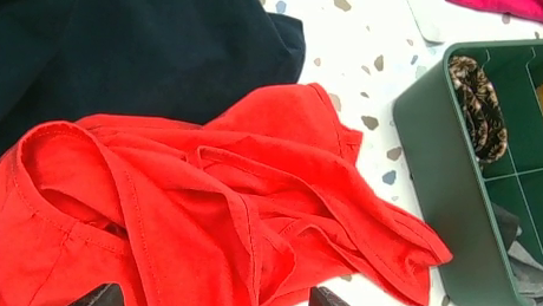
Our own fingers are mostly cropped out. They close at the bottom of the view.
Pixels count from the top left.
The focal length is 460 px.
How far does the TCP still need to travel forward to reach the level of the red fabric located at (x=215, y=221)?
About 0.104 m, forward only.
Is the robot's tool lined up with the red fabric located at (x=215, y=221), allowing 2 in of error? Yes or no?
no
